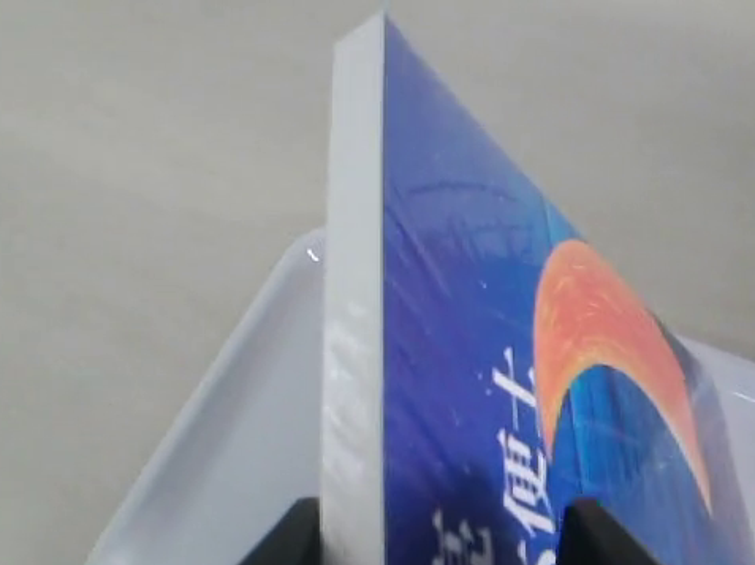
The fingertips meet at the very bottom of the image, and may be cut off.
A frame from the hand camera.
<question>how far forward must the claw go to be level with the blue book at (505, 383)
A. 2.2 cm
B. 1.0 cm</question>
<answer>A.</answer>
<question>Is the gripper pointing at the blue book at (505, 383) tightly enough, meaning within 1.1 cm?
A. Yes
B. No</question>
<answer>B.</answer>
